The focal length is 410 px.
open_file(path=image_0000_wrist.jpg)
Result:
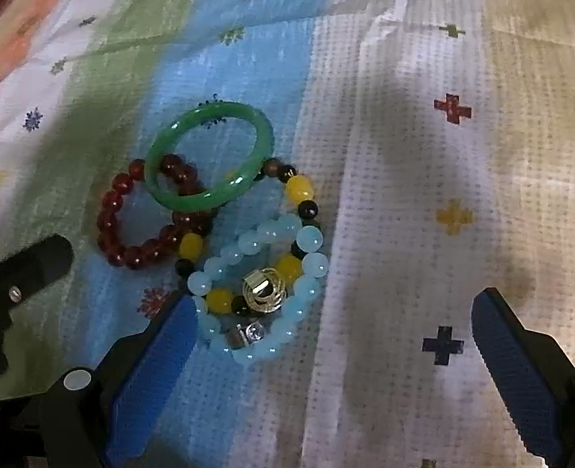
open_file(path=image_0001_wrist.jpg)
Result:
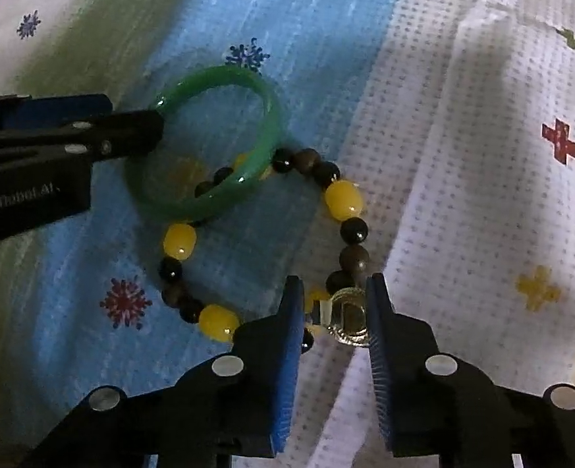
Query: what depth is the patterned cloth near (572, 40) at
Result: Around 13.4 cm.
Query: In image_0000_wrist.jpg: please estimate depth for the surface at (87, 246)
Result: Depth: 22.6 cm.
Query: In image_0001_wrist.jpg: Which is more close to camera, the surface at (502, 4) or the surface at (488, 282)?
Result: The nearer one is the surface at (488, 282).
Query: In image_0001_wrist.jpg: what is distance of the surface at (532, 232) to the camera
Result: Maybe 12.3 cm.
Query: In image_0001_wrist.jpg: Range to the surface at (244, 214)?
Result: I'd estimate 15.2 cm.
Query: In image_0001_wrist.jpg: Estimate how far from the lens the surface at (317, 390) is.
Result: It's roughly 13.0 cm from the lens.
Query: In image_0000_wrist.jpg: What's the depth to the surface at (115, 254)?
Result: Roughly 21.6 cm from the viewpoint.
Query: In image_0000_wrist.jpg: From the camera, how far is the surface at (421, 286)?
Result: That's 16.4 cm.
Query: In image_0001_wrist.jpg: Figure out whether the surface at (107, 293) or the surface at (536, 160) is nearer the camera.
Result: The surface at (536, 160), it seems.
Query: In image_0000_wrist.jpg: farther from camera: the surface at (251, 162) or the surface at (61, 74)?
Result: I think the surface at (61, 74).
